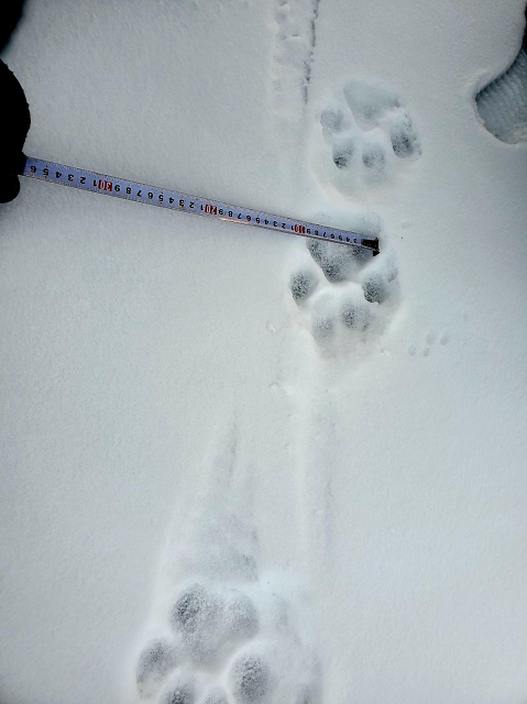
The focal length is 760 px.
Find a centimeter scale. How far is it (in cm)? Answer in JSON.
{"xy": [187, 202], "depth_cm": 83.3}
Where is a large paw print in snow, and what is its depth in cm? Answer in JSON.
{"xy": [344, 290], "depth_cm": 85.1}
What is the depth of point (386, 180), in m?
0.875
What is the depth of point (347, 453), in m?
0.834
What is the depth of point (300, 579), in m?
0.805
